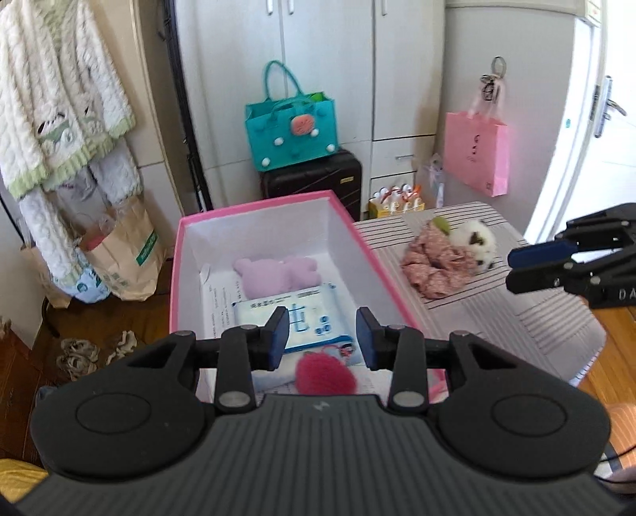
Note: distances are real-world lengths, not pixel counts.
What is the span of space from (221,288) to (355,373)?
219 millimetres

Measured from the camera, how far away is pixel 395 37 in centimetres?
93.4

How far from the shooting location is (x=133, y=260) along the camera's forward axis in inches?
37.15

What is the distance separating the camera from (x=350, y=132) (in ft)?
3.801

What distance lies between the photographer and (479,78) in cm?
89.9

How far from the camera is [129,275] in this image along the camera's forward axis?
3.070ft

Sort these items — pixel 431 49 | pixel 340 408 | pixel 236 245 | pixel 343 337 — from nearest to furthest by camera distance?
pixel 340 408, pixel 343 337, pixel 236 245, pixel 431 49

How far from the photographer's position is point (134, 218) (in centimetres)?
98.0

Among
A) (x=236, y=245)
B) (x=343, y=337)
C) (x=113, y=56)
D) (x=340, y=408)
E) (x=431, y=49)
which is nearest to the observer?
(x=340, y=408)

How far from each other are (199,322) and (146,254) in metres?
0.857

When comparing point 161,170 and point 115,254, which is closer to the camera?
point 115,254

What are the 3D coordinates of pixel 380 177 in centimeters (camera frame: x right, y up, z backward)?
(28.1, 31.6, -134.7)

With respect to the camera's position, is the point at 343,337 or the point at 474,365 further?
the point at 343,337

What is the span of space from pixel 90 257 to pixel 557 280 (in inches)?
47.09

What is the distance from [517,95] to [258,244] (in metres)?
0.957

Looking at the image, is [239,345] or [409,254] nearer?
[239,345]

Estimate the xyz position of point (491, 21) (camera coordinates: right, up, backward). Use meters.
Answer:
(0.625, 0.816, -0.711)

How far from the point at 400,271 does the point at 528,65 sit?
0.850 metres

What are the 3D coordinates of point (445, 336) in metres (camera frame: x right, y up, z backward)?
(0.159, -0.116, -0.340)

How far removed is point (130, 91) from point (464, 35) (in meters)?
1.344

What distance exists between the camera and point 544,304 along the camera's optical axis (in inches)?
14.16

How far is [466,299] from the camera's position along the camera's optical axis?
38.2 cm

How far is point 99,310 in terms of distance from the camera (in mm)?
1123
